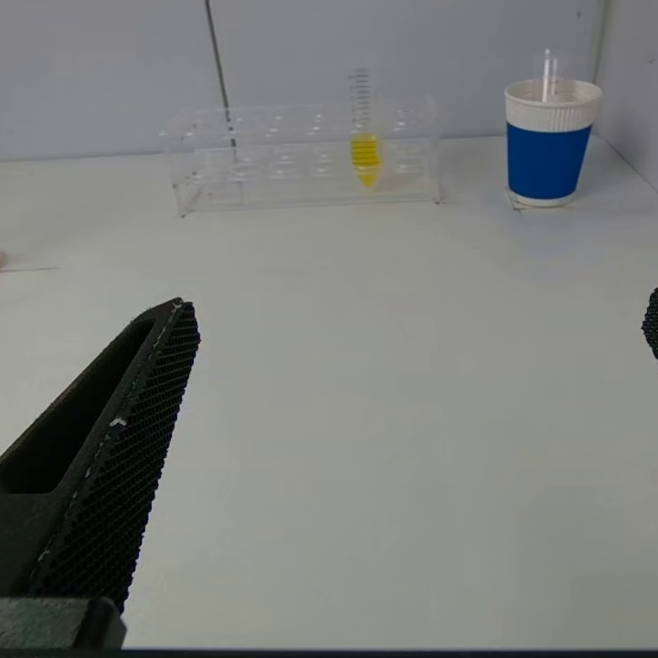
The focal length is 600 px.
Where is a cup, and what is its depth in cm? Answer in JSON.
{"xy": [551, 103], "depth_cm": 45.4}
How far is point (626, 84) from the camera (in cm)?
58.1
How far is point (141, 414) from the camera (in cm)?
9.5
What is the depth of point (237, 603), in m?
0.236
